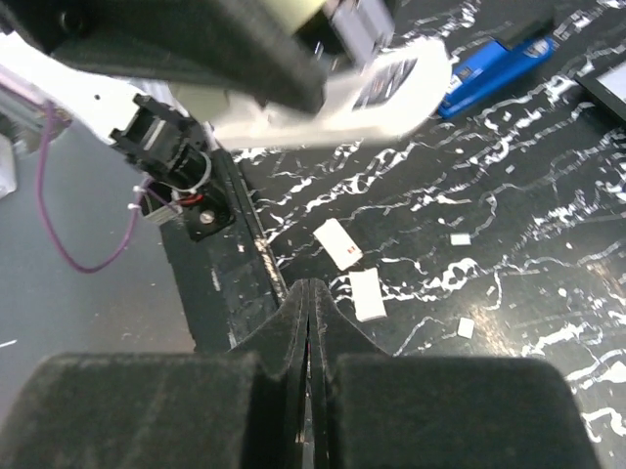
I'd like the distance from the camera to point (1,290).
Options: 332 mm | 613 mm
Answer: 613 mm
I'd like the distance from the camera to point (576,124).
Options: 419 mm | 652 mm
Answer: 419 mm
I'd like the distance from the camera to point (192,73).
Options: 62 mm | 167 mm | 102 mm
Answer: 102 mm
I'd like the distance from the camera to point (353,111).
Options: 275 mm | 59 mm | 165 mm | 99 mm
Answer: 99 mm
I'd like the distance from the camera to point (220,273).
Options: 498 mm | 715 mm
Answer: 498 mm
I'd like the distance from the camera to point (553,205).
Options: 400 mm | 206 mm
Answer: 400 mm
